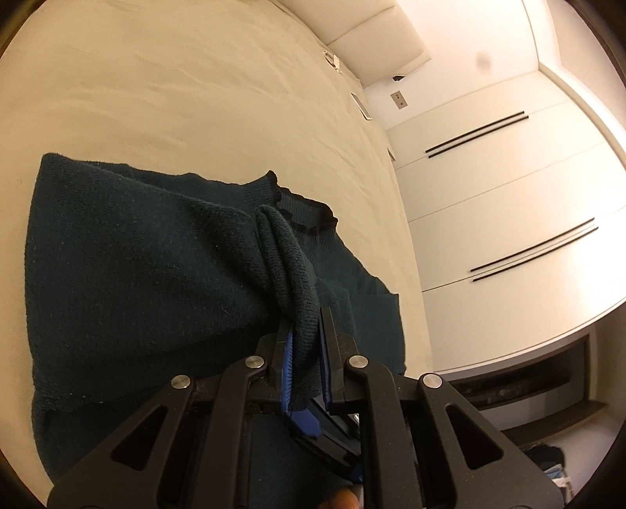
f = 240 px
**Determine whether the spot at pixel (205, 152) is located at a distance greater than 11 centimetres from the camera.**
Yes

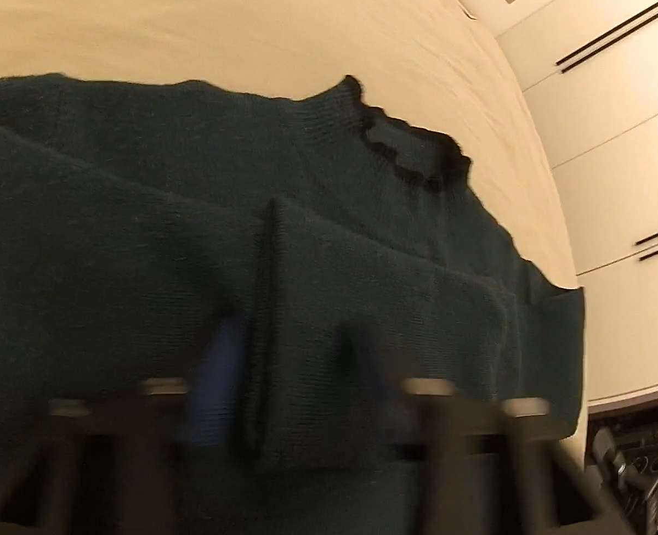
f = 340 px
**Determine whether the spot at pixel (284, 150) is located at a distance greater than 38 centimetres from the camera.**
No

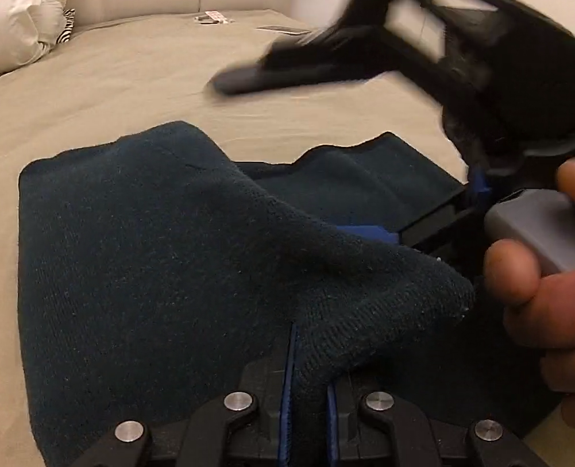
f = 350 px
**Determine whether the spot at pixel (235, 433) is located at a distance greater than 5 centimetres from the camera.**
Yes

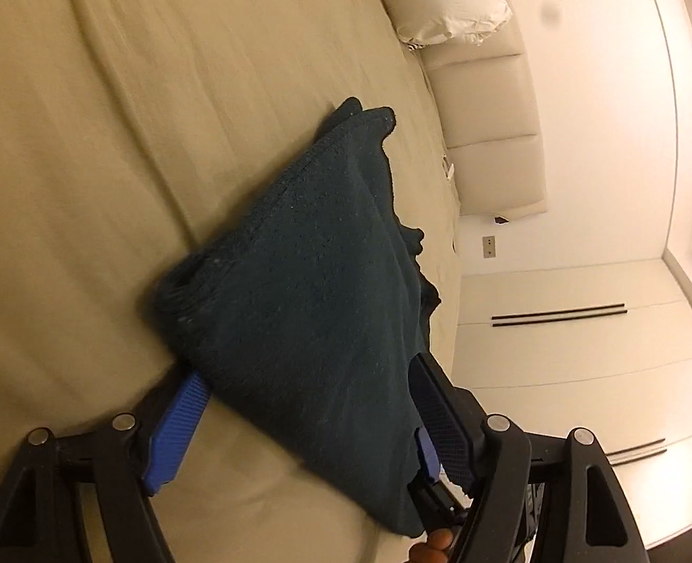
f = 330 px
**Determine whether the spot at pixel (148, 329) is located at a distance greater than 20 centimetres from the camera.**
No

